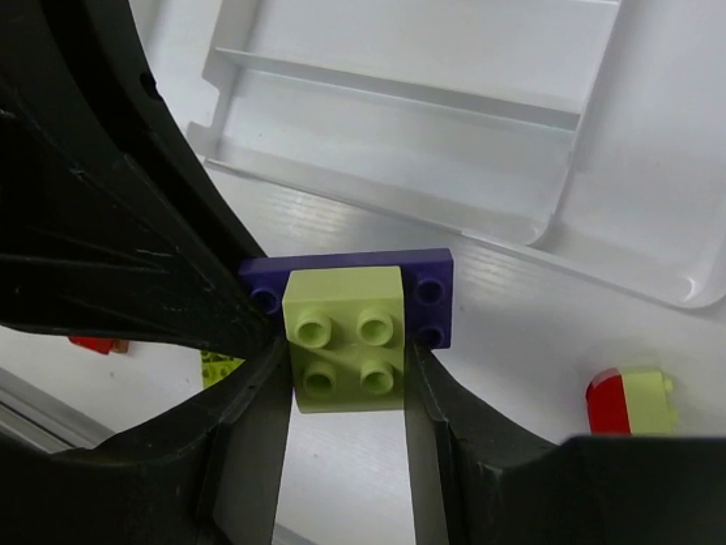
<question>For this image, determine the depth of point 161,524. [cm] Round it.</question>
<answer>6cm</answer>
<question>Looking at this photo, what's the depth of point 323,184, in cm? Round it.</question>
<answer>37cm</answer>
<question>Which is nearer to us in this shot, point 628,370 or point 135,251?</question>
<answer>point 135,251</answer>
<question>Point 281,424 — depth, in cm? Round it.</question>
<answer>13cm</answer>
